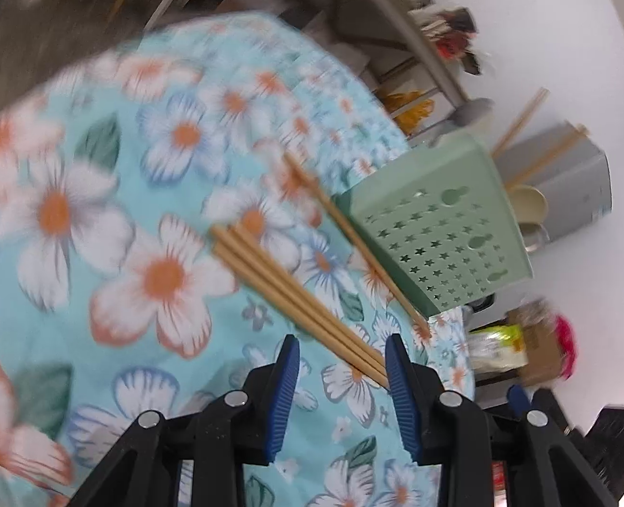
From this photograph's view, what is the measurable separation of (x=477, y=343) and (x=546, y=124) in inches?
73.19

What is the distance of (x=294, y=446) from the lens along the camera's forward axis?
0.413ft

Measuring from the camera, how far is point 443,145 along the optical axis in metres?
0.195

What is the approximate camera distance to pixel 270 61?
0.835 feet

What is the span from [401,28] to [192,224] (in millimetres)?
938

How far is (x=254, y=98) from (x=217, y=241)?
122 millimetres

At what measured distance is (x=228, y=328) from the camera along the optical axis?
0.425 ft

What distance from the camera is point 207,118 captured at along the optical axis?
0.531 ft

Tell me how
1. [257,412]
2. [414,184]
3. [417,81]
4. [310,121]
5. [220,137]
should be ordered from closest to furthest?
[257,412]
[220,137]
[414,184]
[310,121]
[417,81]

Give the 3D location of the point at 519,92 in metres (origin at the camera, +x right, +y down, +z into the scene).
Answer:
(1.517, -1.263, 1.561)

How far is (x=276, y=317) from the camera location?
15.3 centimetres

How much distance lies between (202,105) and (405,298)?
232 millimetres

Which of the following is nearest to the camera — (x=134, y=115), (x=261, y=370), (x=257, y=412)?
(x=257, y=412)

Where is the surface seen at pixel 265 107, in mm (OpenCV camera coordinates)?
(-37, -112, 204)

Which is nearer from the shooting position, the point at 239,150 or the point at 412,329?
the point at 239,150

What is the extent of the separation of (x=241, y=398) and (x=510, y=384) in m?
2.038

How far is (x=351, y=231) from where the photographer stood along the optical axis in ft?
0.764

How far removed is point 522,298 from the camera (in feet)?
4.812

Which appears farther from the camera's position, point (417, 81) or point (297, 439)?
point (417, 81)

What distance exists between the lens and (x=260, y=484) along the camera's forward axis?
4.03 inches

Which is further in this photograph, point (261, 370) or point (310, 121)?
point (310, 121)

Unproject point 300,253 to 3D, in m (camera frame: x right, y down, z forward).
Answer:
(-0.007, 0.000, 0.182)

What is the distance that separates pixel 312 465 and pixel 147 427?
0.104m
